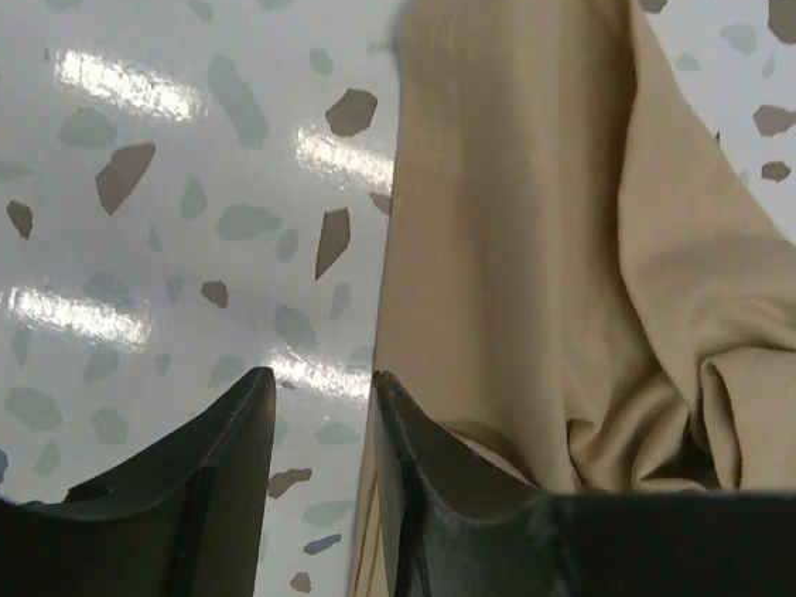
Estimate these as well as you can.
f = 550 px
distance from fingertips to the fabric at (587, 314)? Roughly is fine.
Approx. 129 mm.
